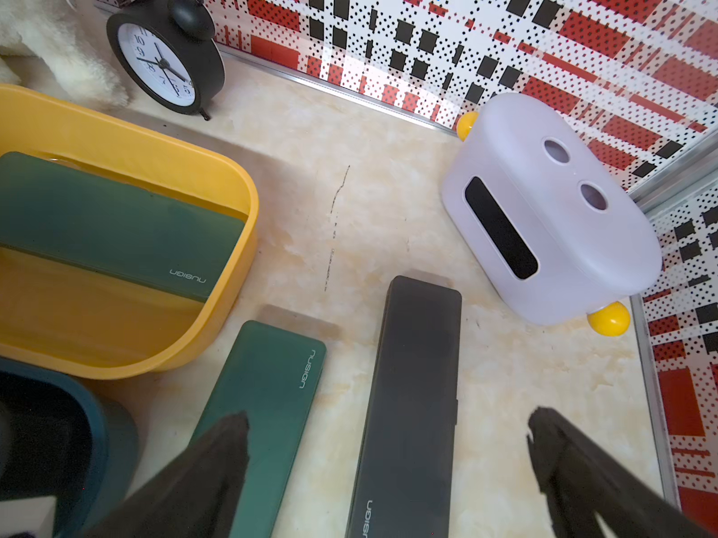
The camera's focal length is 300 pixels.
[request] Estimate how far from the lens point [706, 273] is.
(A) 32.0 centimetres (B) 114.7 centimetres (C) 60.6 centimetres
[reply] (A)
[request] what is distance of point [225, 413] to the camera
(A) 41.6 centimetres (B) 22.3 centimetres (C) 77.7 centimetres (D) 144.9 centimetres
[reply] (B)
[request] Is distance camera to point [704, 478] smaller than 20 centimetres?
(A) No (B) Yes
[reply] (A)
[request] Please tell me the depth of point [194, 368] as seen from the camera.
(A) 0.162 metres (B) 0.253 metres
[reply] (B)
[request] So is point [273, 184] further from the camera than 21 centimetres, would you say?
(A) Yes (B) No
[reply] (A)
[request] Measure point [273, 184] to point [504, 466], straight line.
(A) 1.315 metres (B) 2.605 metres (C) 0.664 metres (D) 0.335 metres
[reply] (D)
